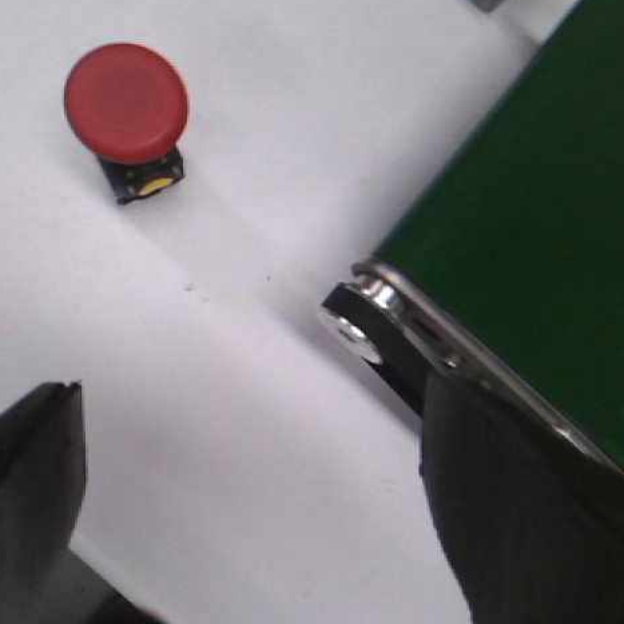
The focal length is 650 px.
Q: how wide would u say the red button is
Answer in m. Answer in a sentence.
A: Measured across, the red button comes to 0.038 m.
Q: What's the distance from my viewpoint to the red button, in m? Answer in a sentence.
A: The camera is separated from the red button by 0.206 m.
